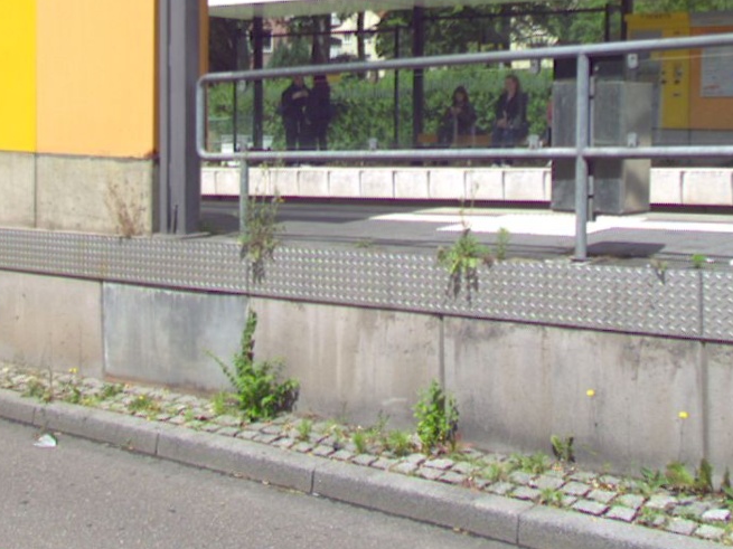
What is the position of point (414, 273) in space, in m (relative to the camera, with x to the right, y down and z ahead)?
(0.21, -0.01, 5.21)

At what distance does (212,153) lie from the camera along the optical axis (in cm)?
608

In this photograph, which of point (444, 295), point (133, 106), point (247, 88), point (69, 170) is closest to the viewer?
point (444, 295)

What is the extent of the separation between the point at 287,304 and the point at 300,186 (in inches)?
454

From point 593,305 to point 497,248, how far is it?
53cm

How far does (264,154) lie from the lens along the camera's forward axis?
19.0ft

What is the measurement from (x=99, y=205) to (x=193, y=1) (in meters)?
1.36

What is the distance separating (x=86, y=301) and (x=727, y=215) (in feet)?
12.4

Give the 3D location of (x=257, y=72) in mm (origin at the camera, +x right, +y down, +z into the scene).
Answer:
(-573, -1030, 5745)

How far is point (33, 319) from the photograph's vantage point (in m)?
6.93

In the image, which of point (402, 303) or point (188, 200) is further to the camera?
point (188, 200)

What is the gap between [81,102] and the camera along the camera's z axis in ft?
21.5

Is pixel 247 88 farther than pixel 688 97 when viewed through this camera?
No

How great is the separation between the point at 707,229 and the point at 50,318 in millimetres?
3843

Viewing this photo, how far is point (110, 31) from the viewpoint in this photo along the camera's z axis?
6.35 meters

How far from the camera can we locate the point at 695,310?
14.5 ft

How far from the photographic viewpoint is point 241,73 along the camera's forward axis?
232 inches

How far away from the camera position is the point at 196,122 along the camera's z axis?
20.3ft

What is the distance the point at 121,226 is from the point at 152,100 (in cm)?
75

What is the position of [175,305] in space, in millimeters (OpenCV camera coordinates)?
(-1064, 168, 6171)

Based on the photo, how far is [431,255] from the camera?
5.12 metres

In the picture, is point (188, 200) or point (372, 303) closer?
point (372, 303)

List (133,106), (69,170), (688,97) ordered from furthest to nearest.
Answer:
(688,97) > (69,170) > (133,106)
